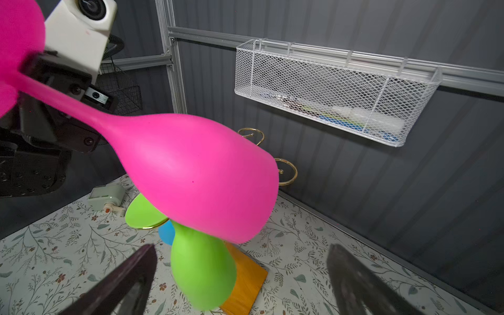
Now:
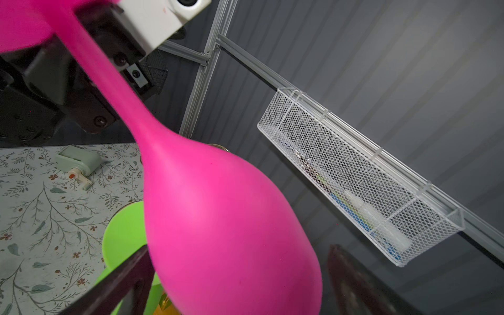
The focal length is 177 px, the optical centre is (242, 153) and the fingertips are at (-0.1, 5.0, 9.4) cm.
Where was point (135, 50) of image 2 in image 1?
[80, 76]
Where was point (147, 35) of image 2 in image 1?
[86, 61]
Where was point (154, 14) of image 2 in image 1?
[81, 40]
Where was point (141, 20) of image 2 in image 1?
[74, 51]
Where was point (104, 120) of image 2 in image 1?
[91, 139]
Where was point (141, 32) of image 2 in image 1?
[80, 61]
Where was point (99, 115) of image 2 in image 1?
[86, 138]
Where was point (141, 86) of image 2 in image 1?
[105, 103]
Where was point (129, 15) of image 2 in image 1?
[62, 53]
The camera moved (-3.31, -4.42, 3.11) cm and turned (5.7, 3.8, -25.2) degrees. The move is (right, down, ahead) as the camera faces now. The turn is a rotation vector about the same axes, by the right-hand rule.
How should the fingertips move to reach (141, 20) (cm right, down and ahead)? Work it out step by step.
Match in image 1: (74, 51)
Lens distortion: small, but non-square pixels can throw off triangulation
Estimated depth ~ 14.3 cm
Right of the camera ~ -8.2 cm
Down from the camera ~ -10.1 cm
From the fingertips = (right, down, depth) - fingertips = (-8.2, -10.1, 14.3) - (-0.1, 5.0, 9.4) = (-8.1, -15.1, 4.9) cm
Between the fingers? no
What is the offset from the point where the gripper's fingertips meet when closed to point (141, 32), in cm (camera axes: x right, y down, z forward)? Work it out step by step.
Match in image 1: (80, 61)
Lens distortion: small, but non-square pixels can throw off triangulation
Estimated depth ~ 14.5 cm
Right of the camera ~ -8.3 cm
Down from the camera ~ -9.3 cm
From the fingertips = (right, down, depth) - fingertips = (-8.3, -9.3, 14.5) - (-0.1, 5.0, 9.4) = (-8.2, -14.3, 5.1) cm
Between the fingers? no
